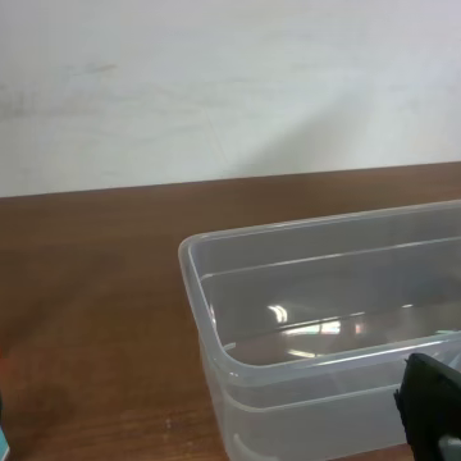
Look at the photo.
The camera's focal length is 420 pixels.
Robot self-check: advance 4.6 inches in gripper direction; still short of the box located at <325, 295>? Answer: yes
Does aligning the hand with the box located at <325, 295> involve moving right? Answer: yes
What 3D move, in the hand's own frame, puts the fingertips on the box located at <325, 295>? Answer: 3.9 inches right, 5.0 inches down and 8.5 inches forward
